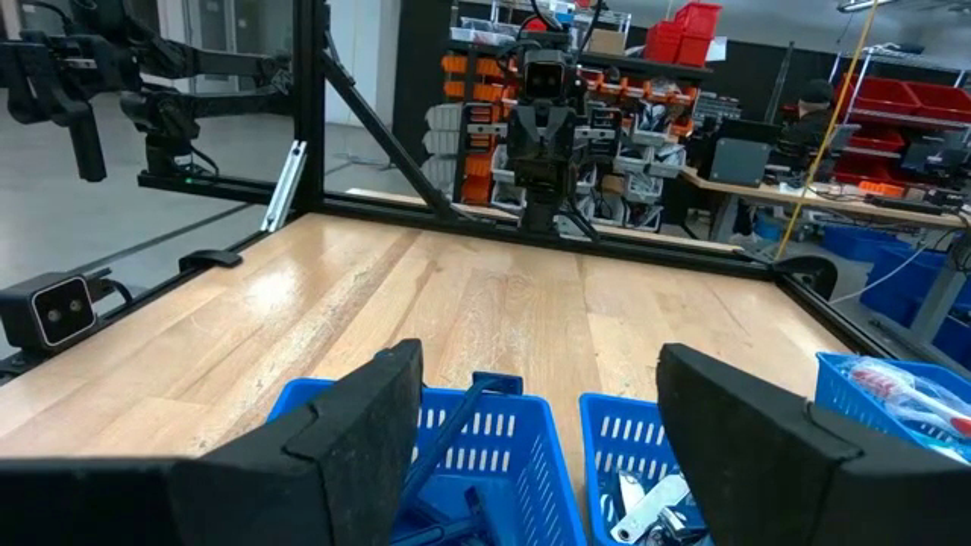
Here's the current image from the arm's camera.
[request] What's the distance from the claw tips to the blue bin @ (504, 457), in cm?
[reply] 21.6 cm.
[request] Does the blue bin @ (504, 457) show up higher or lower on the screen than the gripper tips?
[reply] Lower.
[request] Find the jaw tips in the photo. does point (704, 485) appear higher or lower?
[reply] Lower.
